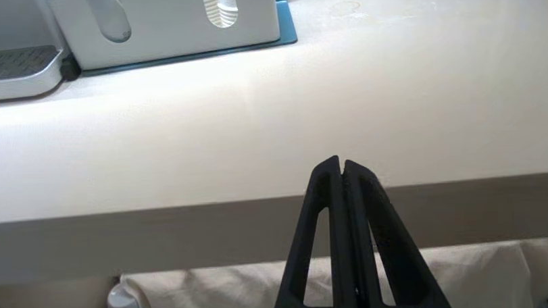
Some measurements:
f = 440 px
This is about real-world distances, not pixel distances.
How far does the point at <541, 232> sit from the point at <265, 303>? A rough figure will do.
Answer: 17 inches
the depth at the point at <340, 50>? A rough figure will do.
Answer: 23 inches
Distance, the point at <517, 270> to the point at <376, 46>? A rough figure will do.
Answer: 15 inches
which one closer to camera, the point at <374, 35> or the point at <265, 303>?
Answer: the point at <374, 35>
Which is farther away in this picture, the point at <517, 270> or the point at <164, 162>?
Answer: the point at <517, 270>
